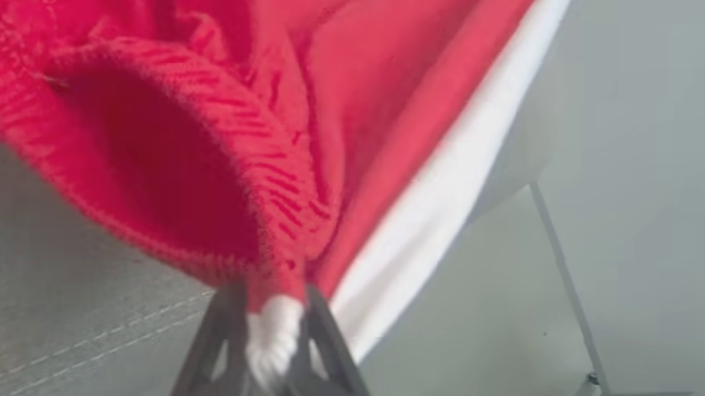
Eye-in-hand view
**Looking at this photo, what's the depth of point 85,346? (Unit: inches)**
6.4 inches.

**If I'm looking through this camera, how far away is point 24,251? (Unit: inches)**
6.0 inches.

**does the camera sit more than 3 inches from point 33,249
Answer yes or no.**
Yes.

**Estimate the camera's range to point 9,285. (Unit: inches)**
5.8 inches.

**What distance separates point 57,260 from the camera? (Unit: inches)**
6.3 inches.

